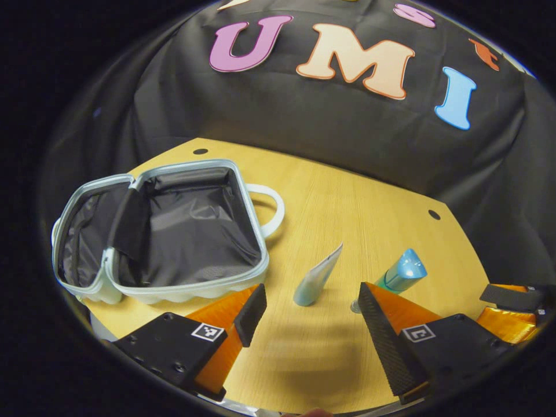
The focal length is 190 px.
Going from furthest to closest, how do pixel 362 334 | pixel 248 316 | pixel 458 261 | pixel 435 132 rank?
pixel 435 132
pixel 458 261
pixel 362 334
pixel 248 316

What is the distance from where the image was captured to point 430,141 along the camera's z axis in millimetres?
435

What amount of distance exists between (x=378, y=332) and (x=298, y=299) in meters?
0.17

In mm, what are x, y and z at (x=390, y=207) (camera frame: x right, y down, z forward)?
(334, -7, 482)

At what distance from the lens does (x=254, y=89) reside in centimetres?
52.7

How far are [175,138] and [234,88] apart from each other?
0.43 metres

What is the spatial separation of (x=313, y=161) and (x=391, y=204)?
332mm

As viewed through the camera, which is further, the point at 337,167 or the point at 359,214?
the point at 337,167

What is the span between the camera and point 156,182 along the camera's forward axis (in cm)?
36.2

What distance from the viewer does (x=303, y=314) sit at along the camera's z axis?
22.5 cm

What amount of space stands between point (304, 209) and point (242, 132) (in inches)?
18.45

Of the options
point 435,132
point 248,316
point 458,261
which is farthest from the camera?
point 435,132

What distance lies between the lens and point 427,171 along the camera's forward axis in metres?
0.51

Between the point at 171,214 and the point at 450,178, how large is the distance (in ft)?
2.94

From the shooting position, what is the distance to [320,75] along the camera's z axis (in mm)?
429

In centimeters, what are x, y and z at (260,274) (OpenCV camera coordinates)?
(-2.4, 9.1, 21.2)

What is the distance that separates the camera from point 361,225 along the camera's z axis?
15.75 inches

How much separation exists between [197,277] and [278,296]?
0.412 ft

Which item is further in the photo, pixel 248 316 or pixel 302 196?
pixel 302 196

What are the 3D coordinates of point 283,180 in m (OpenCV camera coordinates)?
(0.014, -0.089, 0.524)

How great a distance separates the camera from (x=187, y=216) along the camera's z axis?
13.23 inches

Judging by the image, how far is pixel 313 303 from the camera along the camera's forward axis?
24.0 cm

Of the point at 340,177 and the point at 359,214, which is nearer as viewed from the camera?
the point at 359,214
